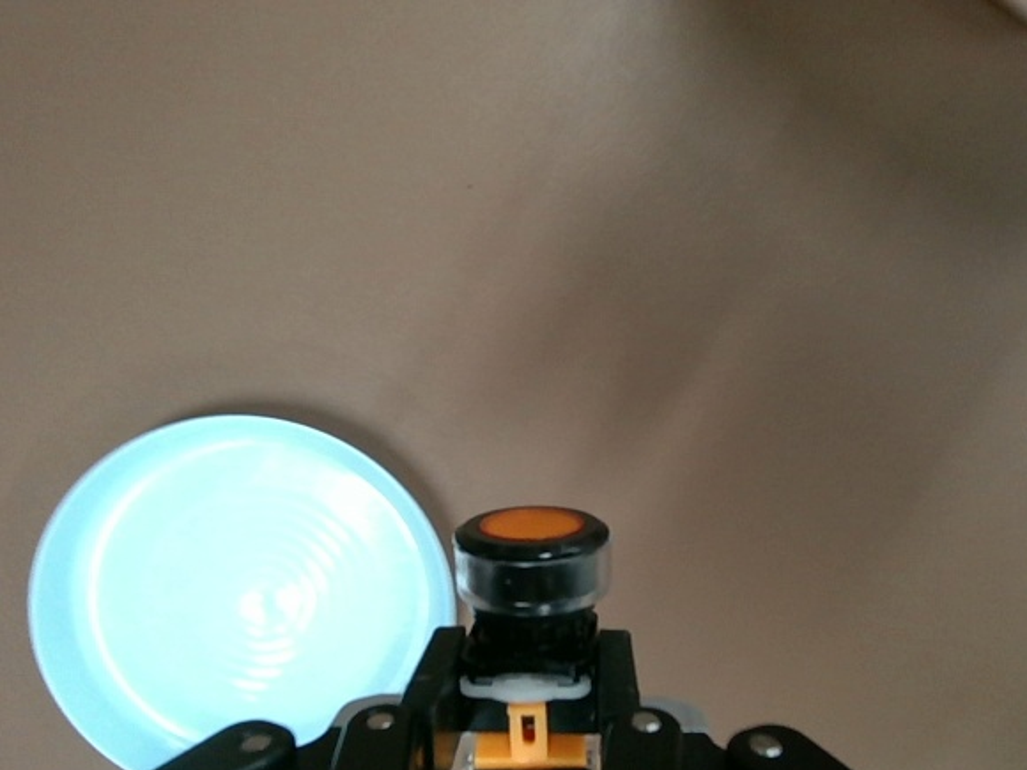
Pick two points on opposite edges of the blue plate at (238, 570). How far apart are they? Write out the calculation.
True span ~ 18.2 cm
Opposite edges: (30, 623), (439, 544)
Span in the image = sqrt((439 - 30)**2 + (623 - 544)**2) = 417 px
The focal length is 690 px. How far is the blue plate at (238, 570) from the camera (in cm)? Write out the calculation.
Depth = focal length * true span / span in the image = 690 * 18.2 / 417 = 30.1 cm
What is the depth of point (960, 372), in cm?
35.4
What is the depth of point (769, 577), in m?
0.356
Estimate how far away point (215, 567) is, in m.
0.317
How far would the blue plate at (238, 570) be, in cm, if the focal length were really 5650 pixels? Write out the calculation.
Depth = focal length * true span / span in the image = 5650 * 18.2 / 417 = 246.6 cm
